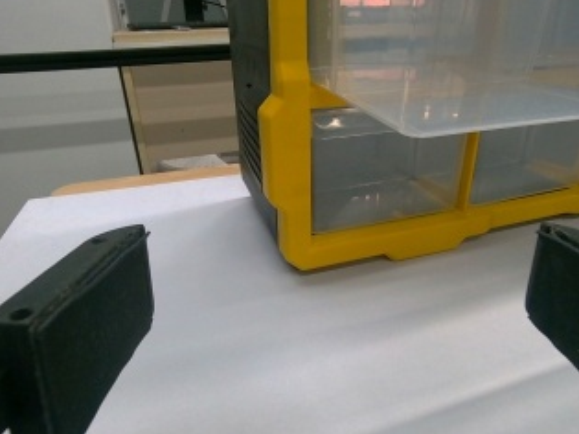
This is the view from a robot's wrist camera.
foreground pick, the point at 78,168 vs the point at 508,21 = point at 508,21
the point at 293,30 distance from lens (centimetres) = 19
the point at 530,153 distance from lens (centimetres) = 29
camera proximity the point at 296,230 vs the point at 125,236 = point at 125,236
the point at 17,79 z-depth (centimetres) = 115
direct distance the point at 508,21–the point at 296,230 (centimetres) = 15
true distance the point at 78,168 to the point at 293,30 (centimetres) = 130
